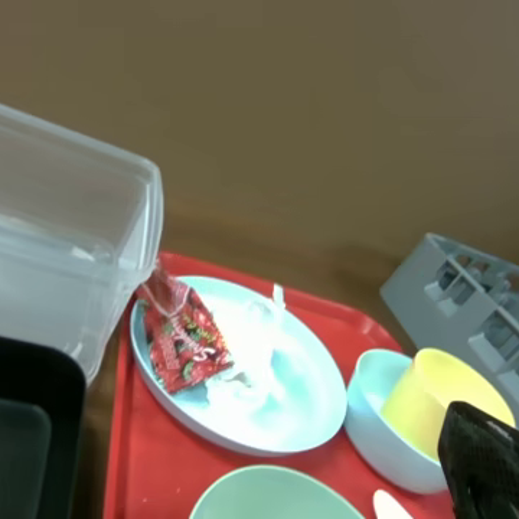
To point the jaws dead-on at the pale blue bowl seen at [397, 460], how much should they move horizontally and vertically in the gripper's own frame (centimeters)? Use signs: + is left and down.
-12.8, +20.0
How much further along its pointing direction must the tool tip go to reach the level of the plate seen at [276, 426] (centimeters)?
18.5
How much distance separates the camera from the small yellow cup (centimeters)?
33.9
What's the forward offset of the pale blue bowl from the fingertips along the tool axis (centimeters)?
16.4
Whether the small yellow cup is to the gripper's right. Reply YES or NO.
YES
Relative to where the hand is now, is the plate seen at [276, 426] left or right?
right
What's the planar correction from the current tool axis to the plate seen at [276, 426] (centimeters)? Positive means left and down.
-4.4, +18.8
